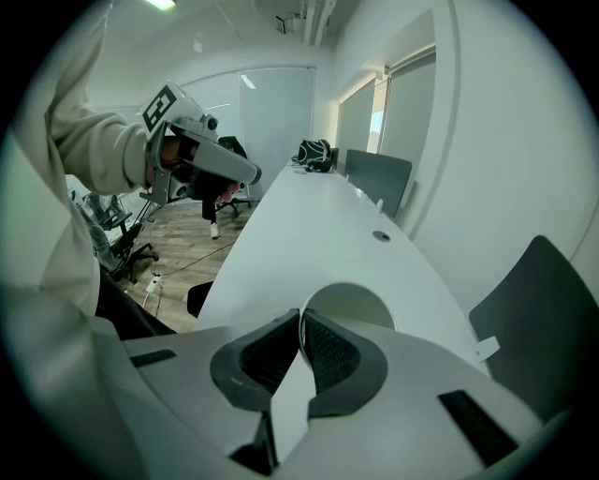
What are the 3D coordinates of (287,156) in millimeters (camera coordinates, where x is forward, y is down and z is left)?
(2283, -1509, 249)

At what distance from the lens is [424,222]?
45.0 cm

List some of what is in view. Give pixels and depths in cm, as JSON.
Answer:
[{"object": "white paper cup", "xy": [350, 306], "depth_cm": 12.3}, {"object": "black bag", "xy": [315, 153], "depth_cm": 158.1}, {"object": "white table", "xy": [309, 215], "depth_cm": 55.5}]

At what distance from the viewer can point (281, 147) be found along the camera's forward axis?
219.4cm

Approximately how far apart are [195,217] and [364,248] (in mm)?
2609

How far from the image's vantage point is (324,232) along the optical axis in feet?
1.500

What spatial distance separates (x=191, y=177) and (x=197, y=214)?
2.638 m

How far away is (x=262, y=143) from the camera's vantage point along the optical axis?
2134 millimetres

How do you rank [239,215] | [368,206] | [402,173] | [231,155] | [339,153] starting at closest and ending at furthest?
[231,155] → [402,173] → [368,206] → [339,153] → [239,215]

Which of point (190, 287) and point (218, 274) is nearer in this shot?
point (218, 274)

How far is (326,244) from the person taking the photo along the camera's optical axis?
41.0cm

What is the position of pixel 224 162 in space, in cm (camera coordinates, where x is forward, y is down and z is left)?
(13.1, -8.5, 8.5)

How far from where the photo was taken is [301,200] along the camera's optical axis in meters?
0.685

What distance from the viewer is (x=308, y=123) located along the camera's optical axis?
1.955m

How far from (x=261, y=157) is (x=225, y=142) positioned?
2.260 feet

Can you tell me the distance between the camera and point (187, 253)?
1362mm

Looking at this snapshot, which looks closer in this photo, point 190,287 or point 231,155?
point 231,155

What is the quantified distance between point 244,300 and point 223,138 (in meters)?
2.667
